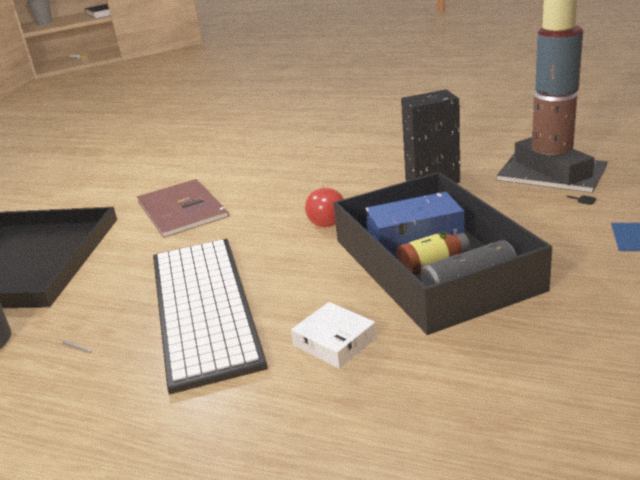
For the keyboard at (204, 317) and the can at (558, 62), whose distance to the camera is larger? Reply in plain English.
The can, I'd say.
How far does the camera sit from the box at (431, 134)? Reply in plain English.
About 1265 millimetres.
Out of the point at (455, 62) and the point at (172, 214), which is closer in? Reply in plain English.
It's the point at (172, 214).
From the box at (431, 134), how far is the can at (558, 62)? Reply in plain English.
approx 244 millimetres
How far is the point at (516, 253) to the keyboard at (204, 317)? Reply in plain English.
Estimated: 469 millimetres.
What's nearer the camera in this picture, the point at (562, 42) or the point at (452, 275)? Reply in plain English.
It looks like the point at (452, 275) is nearer.
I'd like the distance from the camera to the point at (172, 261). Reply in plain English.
Somewhere near 1154 millimetres.
